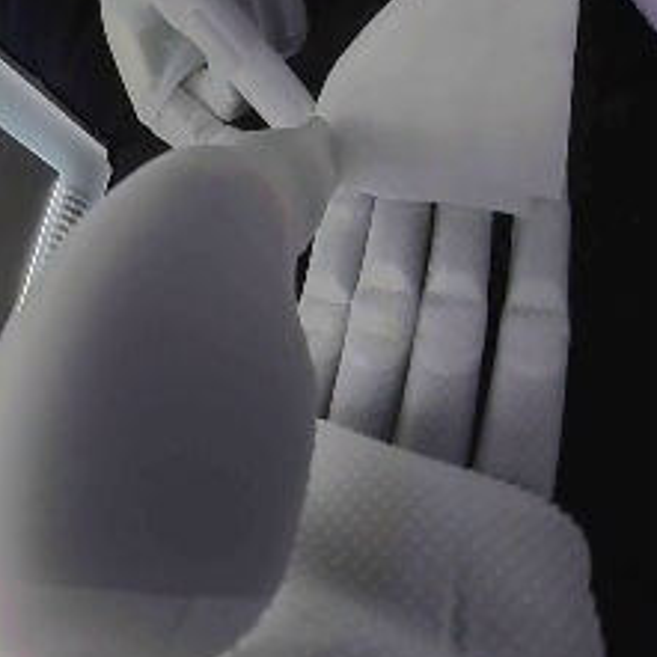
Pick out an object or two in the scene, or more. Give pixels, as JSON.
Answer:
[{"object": "mask", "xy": [471, 93]}]

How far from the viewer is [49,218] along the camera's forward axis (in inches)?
45.55

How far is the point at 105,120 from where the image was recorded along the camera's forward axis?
48.33 inches

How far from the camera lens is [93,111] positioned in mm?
1192

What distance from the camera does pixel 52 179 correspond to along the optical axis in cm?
116.1

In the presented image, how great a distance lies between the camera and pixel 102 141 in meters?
1.299

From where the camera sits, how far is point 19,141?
3.392ft

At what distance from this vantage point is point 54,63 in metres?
1.025
